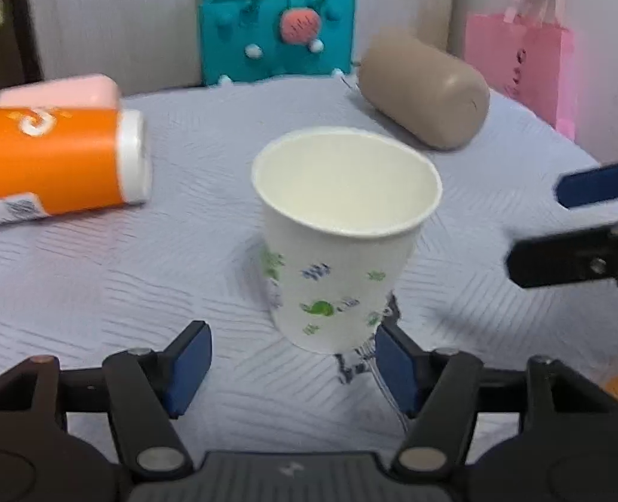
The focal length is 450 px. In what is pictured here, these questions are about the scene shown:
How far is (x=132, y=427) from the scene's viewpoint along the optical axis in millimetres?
70

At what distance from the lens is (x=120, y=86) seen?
85.1cm

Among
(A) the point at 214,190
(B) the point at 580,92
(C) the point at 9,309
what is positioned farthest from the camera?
(B) the point at 580,92

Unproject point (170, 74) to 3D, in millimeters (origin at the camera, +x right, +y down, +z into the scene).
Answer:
(-301, -383, 884)

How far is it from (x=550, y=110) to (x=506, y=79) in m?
0.149

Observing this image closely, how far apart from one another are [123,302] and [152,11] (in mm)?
800

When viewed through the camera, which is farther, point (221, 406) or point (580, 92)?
point (580, 92)

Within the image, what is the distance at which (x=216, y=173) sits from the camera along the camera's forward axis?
0.305 m

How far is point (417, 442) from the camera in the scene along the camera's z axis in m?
0.067

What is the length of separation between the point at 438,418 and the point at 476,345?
5.56 inches

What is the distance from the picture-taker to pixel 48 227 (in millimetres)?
253

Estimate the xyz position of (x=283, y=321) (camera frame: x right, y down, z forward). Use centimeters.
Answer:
(-1.1, 3.1, 19.5)

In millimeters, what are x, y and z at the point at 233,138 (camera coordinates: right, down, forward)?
(-60, -90, 346)

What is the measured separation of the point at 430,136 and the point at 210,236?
18.9 centimetres

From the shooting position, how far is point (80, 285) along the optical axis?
0.218 meters

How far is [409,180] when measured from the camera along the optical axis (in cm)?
17.4

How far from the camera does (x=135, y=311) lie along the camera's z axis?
20.8 cm

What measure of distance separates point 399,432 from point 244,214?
16.0cm

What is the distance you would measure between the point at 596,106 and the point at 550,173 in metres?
0.592

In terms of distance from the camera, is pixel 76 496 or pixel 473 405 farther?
pixel 473 405

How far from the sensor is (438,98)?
0.311 m

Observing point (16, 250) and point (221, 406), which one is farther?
point (16, 250)

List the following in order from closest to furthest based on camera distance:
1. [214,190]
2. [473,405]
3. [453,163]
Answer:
[473,405] → [214,190] → [453,163]
